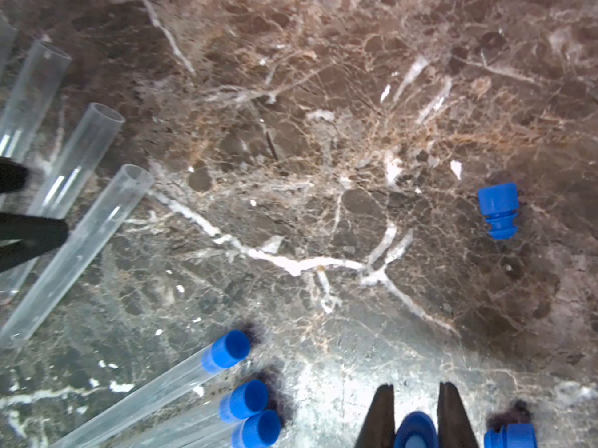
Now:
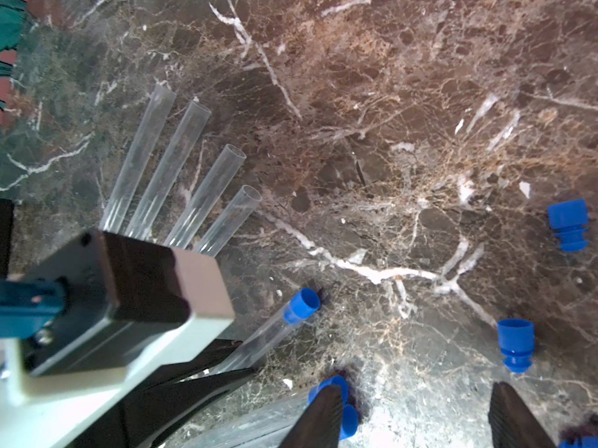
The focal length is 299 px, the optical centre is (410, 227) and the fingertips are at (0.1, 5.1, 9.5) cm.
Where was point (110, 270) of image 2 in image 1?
out of view
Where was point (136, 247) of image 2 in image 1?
out of view
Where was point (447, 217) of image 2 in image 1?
[373, 199]
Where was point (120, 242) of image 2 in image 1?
out of view
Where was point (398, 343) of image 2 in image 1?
[322, 340]
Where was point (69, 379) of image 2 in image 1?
out of view
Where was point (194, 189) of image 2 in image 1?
[55, 160]
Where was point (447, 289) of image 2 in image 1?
[374, 279]
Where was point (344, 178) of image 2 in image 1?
[252, 150]
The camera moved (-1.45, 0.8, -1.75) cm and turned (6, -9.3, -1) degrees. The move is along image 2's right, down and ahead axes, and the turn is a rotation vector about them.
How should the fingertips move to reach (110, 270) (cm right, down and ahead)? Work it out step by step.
In image 1: out of view, so can't triangulate
Depth by eye ≈ 8.7 cm
Right of the camera ≈ -8.8 cm
Down from the camera ≈ 1.1 cm
From the fingertips = (right, down, depth) - fingertips = (-8.8, 1.1, 8.7) - (0.1, 5.1, 9.5) = (-8.9, -4.0, -0.8) cm
Would the fingertips close on that exact spot? no
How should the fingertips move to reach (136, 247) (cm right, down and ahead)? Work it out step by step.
In image 1: out of view, so can't triangulate
Depth by eye ≈ 9.6 cm
Right of the camera = (x - centre x) × depth / focal length = (136 - 410) × 9.6 / 299 = -8.8 cm
Down from the camera = (y - centre y) × depth / focal length = (247 - 227) × 9.6 / 299 = 0.6 cm
From the fingertips = (right, down, depth) - fingertips = (-8.8, 0.6, 9.6) - (0.1, 5.1, 9.5) = (-8.9, -4.5, 0.1) cm
Would the fingertips close on that exact spot? no
